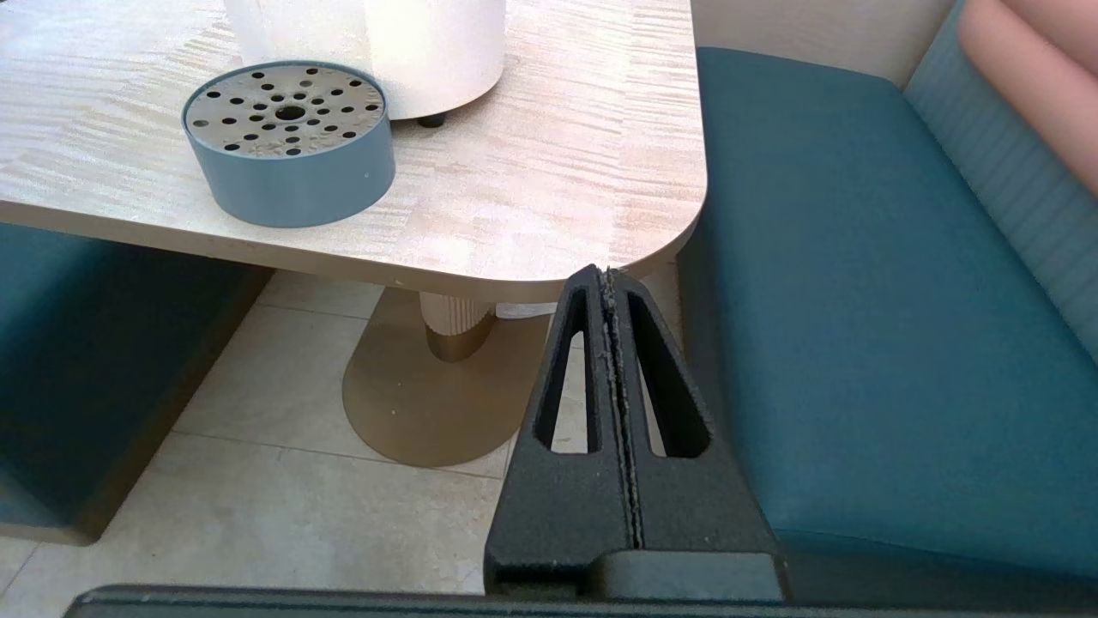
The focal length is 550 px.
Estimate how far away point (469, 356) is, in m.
1.120
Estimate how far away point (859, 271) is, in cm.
82.0
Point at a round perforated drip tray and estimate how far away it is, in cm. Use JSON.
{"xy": [280, 110], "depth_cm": 33.3}
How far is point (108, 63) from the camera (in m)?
0.450
